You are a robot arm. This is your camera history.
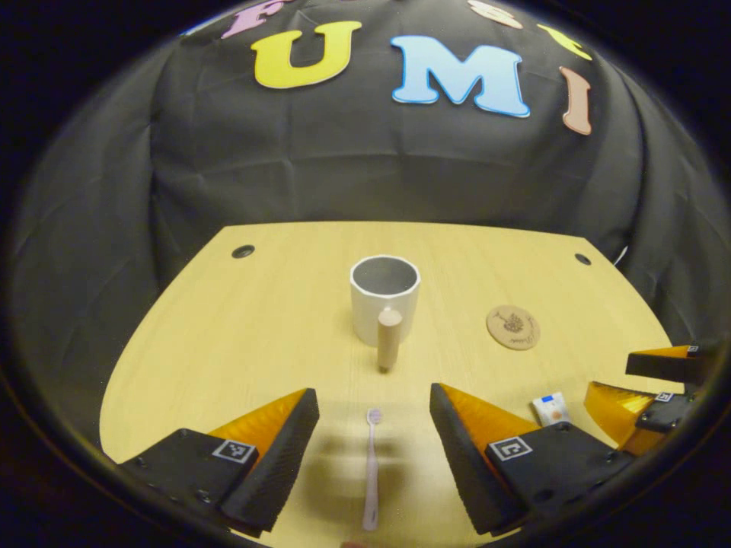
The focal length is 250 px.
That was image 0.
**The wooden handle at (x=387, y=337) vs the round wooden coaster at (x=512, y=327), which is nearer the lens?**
The wooden handle.

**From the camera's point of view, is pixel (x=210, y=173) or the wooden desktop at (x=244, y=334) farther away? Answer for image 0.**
Pixel (x=210, y=173).

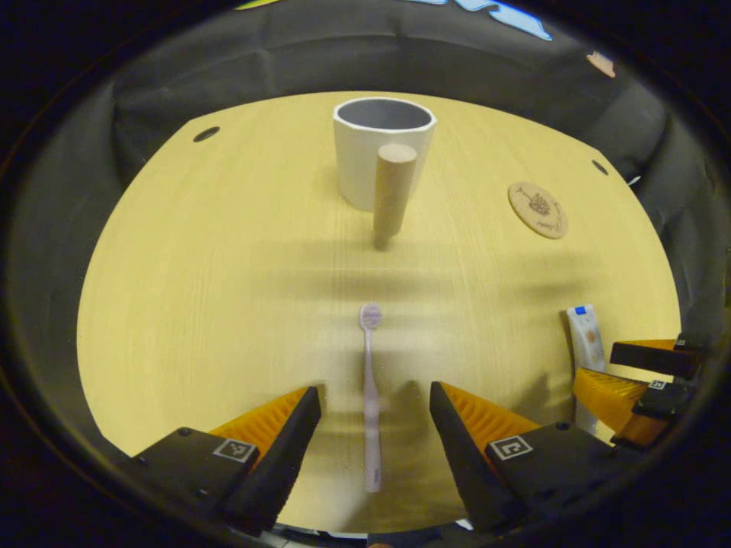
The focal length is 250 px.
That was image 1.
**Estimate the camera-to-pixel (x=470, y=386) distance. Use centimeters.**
Roughly 15.6 cm.

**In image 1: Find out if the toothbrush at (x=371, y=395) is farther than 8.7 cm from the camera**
Yes.

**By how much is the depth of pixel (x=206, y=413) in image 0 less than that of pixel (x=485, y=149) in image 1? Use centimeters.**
8.0 cm.

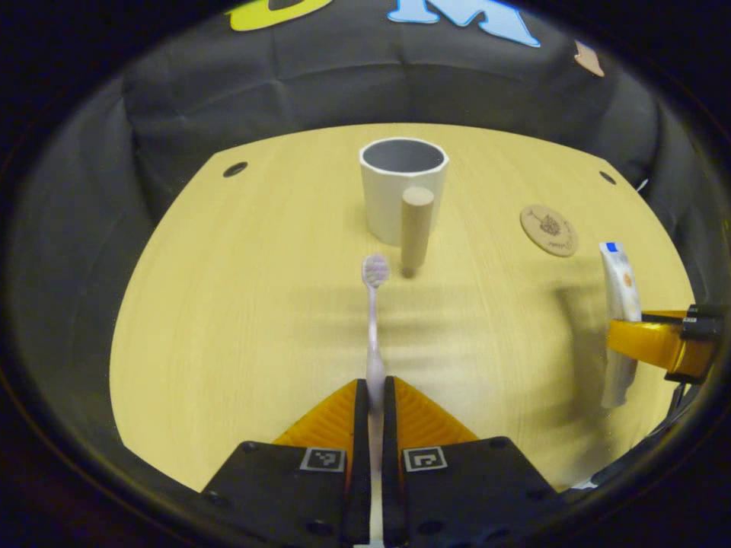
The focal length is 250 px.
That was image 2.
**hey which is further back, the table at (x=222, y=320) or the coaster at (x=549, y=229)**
The coaster.

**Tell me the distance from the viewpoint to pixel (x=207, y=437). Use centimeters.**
Roughly 14.4 cm.

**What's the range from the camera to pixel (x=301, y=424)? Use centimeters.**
Roughly 8.8 cm.

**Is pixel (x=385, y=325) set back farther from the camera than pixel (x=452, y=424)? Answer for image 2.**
Yes.

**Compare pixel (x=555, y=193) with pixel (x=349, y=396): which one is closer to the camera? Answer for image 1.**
Pixel (x=349, y=396).

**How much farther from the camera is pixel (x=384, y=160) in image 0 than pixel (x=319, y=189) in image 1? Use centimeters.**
35.0 cm.

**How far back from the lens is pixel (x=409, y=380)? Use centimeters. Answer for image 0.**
Roughly 26.3 cm.

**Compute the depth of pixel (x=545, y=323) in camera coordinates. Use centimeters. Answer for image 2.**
Roughly 18.7 cm.

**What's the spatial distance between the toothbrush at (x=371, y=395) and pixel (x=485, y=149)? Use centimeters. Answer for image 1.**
Roughly 37.5 cm.

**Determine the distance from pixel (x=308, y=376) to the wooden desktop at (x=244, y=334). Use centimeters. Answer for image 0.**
Roughly 12.9 cm.

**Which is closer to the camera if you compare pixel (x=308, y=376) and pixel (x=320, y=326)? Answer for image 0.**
Pixel (x=308, y=376).

